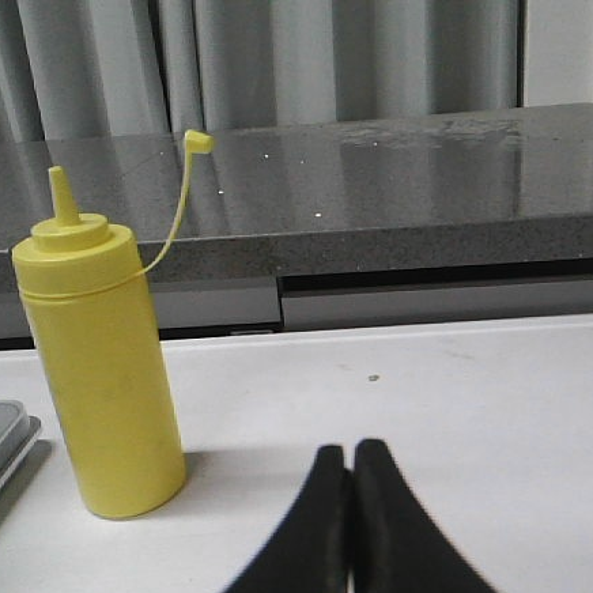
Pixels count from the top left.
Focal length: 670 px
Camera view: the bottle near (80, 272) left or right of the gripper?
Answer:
Left.
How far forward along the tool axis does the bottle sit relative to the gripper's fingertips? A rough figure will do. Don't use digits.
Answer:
Nine inches.
